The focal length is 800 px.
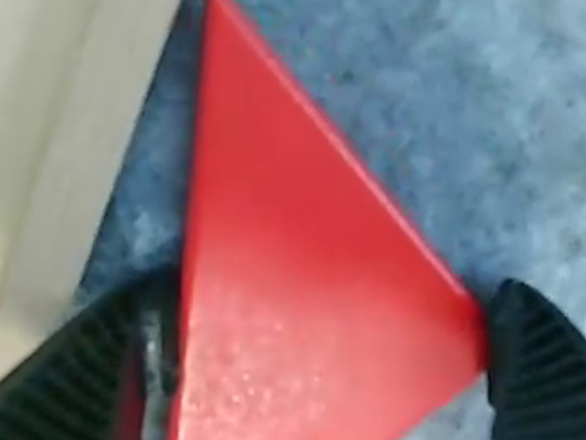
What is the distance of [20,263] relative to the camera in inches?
4.36

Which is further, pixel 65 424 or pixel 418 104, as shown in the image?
pixel 418 104

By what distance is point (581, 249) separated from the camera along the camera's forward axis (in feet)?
0.403

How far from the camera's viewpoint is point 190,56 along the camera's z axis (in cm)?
10.9

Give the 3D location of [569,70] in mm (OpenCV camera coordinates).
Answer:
(39, -21, 112)

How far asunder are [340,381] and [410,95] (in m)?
0.042

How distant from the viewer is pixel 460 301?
4.46 inches

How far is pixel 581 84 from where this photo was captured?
113 mm

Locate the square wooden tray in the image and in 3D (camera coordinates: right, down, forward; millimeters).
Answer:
(127, 20), at (-21, -25, 99)

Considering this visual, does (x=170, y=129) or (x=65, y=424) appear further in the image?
(x=170, y=129)

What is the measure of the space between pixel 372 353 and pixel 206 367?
2.3 centimetres

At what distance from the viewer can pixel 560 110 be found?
4.51 inches

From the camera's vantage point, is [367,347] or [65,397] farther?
[367,347]

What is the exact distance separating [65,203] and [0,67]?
0.067 feet

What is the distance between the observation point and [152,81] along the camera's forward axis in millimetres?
110

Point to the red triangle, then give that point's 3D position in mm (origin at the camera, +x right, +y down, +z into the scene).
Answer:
(268,254), at (-3, 5, 109)

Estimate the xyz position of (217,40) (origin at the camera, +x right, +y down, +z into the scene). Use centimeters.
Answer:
(-1.0, -2.3, 10.1)

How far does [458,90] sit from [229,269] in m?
0.040

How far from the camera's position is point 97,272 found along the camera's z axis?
12.0 cm
